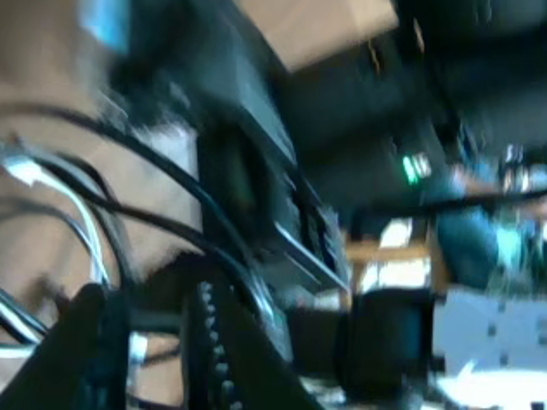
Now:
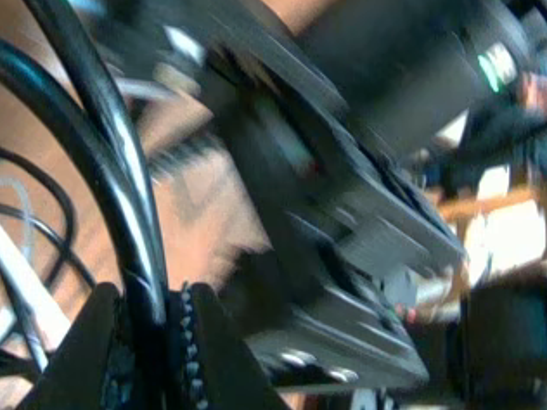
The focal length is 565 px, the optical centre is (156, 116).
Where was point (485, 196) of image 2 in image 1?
[387, 245]
